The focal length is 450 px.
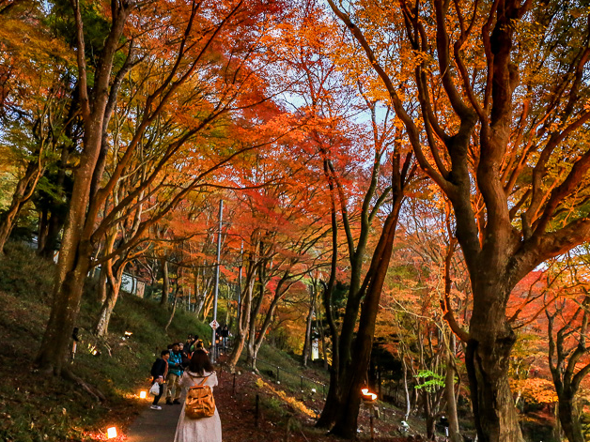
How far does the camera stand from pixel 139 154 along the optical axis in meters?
14.6

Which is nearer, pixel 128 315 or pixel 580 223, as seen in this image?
pixel 580 223

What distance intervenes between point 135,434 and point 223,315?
31172 mm

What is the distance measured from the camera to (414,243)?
17.0 m

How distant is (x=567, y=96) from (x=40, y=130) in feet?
52.5

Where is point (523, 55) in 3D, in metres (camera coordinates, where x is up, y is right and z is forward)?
(2.94, 4.06, 8.11)

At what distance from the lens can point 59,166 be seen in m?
19.0

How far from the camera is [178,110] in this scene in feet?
38.9

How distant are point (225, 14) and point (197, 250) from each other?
17.3m

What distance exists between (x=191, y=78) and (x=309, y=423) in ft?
34.6

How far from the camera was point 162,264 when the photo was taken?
25216 mm

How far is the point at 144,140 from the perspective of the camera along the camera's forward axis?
15610mm

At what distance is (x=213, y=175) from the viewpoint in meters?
15.2

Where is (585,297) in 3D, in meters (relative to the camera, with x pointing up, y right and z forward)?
(-2.55, 9.73, 15.27)

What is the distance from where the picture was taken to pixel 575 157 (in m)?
8.76

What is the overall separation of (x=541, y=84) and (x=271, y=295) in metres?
24.1

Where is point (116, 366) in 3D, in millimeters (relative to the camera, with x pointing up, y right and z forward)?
(-4218, -5166, 12857)

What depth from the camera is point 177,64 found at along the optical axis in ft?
26.0

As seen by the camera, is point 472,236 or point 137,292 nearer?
point 472,236

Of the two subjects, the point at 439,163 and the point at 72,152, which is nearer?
the point at 439,163

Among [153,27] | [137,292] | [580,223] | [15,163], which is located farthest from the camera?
[137,292]

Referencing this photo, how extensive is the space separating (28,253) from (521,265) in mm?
18500

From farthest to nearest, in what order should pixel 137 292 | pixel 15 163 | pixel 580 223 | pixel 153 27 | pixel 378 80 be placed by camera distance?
pixel 137 292
pixel 15 163
pixel 153 27
pixel 378 80
pixel 580 223
